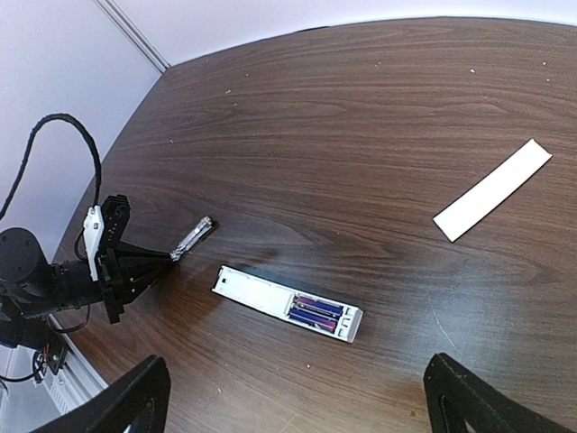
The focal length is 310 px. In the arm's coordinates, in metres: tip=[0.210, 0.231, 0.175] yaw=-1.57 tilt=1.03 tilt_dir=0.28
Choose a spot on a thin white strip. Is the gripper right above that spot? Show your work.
Thin white strip: pixel (485, 196)
Where the gripper would land: (383, 377)
Offset right in the image ≈ 0.122 m
Offset up in the image ≈ 0.144 m
Image right, in the arm's axes = (cos(yaw), sin(yaw)) = (cos(-1.57), sin(-1.57)) = (0.001, -1.000)
Image up, in the arm's axes = (-sin(yaw), cos(yaw)) = (1.000, 0.001)
Move = offset right × image right + offset up × image up = 0.122 × (0.001, -1.000) + 0.144 × (1.000, 0.001) = (0.144, -0.122) m
Goal = tip + move = (0.210, 0.231) + (0.144, -0.122) = (0.354, 0.109) m
Distance to move = √(0.144² + (-0.122)²) = 0.189 m
Lined up (within 0.02 m)? 0.189 ≥ 0.02, so no
